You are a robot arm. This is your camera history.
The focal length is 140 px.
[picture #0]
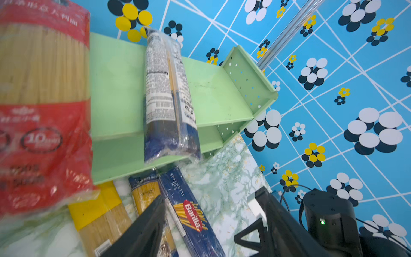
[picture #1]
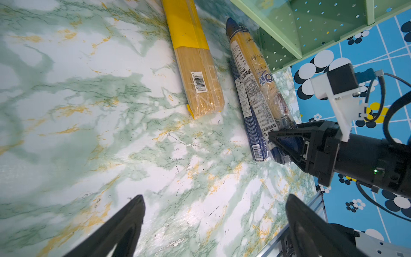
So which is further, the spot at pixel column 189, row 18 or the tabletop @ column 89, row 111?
the spot at pixel column 189, row 18
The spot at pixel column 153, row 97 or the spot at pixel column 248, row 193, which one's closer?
the spot at pixel column 153, row 97
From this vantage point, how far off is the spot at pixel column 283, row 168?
approx. 47.9 cm
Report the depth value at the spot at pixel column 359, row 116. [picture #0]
approx. 49.9 cm
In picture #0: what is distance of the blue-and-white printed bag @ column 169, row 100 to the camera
approx. 21.0 cm
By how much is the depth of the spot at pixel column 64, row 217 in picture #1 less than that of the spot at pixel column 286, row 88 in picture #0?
51.6 cm
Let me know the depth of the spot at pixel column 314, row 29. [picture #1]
approx. 42.3 cm
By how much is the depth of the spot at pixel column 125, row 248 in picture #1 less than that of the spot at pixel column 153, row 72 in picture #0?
14.7 cm
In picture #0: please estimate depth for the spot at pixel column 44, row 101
approx. 12.4 cm
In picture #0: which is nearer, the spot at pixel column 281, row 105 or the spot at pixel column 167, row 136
the spot at pixel column 167, row 136
